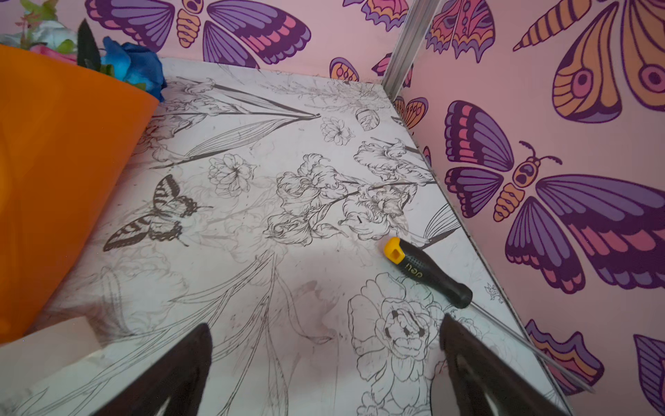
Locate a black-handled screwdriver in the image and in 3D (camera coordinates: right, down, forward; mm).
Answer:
(428, 271), at (102, 65, 234)

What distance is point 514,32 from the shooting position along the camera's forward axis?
0.303m

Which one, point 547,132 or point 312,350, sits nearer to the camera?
point 312,350

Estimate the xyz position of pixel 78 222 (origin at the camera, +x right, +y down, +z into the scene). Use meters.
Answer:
(-0.201, 0.015, 0.190)

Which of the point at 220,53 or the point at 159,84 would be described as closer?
the point at 159,84

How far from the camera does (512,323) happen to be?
25.4cm

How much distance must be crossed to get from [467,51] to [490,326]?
0.370 m

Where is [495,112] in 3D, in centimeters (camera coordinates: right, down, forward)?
(23.9, -11.9, 33.2)

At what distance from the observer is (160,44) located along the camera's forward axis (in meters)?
0.405

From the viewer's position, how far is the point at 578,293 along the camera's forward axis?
0.253m

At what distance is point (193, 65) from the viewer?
1.296 feet

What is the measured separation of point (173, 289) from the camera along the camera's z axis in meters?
0.201

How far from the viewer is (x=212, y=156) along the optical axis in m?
0.293

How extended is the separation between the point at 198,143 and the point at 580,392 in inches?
20.27

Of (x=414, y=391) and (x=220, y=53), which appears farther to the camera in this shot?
(x=220, y=53)

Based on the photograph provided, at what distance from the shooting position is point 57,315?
17.4 centimetres

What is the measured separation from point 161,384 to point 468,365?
9.6 centimetres

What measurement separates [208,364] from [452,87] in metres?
0.470
